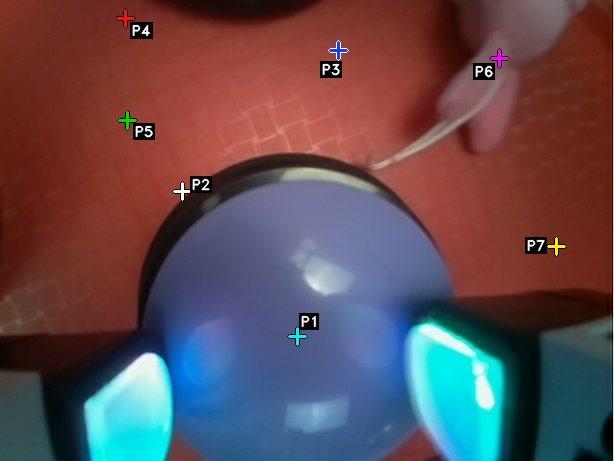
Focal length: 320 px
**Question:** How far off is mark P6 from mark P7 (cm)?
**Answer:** 7.1 cm

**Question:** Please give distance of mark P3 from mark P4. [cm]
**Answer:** 6.6 cm

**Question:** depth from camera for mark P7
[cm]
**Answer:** 10.6 cm

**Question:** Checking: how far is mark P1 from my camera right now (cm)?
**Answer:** 6.4 cm

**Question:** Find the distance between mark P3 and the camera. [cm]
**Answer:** 9.5 cm

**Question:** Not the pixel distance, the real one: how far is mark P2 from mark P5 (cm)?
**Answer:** 2.7 cm

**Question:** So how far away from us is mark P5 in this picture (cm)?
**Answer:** 9.2 cm

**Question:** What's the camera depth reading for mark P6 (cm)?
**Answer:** 7.8 cm

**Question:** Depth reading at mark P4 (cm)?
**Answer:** 9.0 cm

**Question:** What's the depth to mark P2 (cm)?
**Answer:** 9.4 cm

